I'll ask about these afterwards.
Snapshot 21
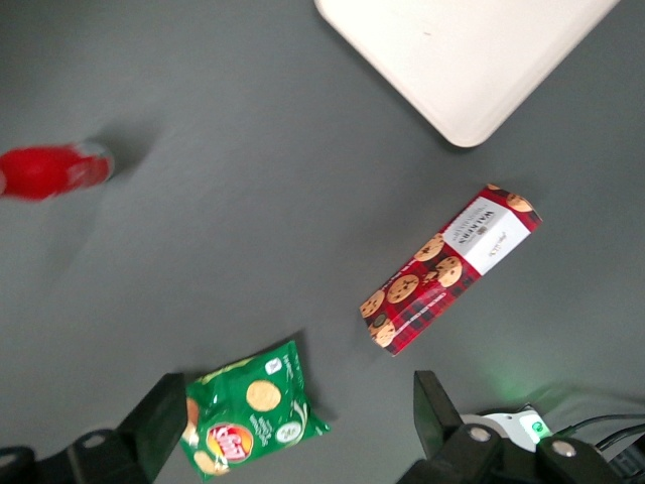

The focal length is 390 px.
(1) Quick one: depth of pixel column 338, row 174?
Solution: Estimated at 50.0 centimeters.
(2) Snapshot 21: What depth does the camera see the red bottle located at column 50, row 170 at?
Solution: 33.8 centimeters.
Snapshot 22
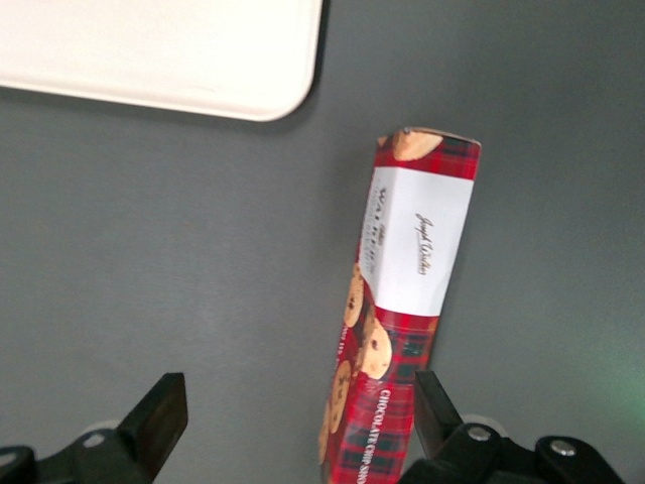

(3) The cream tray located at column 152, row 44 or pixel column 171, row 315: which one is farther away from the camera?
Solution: pixel column 171, row 315
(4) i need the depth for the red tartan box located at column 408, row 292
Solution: Estimated at 20.8 centimeters.
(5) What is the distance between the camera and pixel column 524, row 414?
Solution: Roughly 31.8 centimeters from the viewpoint.
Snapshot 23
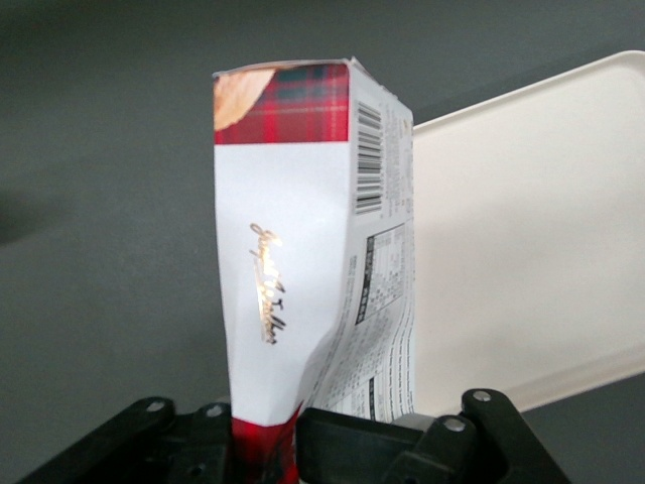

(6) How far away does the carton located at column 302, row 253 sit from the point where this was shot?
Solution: I'd say 9.9 centimeters.
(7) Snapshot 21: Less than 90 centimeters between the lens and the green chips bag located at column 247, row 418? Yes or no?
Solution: Yes.
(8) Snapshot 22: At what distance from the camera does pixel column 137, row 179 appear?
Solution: I'd estimate 28.3 centimeters.
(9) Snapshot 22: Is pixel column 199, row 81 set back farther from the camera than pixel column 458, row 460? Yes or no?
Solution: Yes.
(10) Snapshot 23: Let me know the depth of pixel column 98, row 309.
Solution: Maybe 37.0 centimeters.
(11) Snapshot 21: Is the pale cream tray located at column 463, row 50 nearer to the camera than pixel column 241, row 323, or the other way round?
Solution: The pale cream tray located at column 463, row 50 is nearer the lens.
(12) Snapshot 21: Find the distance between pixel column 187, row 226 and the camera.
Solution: It's about 49.9 centimeters away.
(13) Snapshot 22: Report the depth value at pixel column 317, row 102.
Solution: It's roughly 27.2 centimeters from the lens.
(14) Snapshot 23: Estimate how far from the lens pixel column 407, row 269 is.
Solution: About 14.7 centimeters from the camera.
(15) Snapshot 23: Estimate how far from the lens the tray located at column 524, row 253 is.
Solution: Roughly 36.1 centimeters.
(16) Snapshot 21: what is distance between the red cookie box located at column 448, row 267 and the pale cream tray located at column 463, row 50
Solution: That's roughly 25.6 centimeters.
